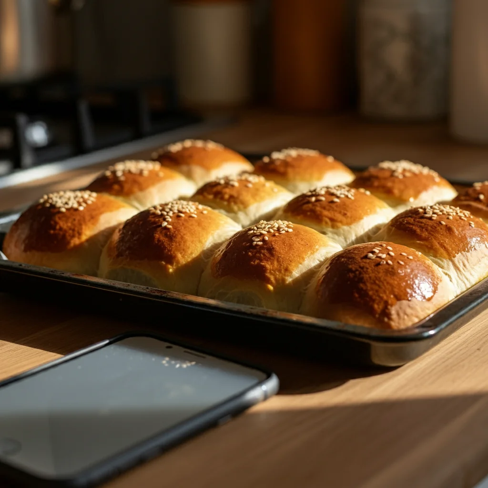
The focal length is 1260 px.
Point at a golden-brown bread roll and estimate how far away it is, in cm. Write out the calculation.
Location: (377, 287)
Edges: (306, 291), (450, 283)
Size in pixels = sqrt((450 - 306)^2 + (291 - 283)^2) = 144 px
Physical size ≈ 7.5 cm
Depth = focal length * physical size / size in pixels = 1260 * 7.5 / 144 = 65.6 cm
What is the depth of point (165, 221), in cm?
73.8
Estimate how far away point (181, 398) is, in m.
0.599
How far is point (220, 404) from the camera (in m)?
0.588
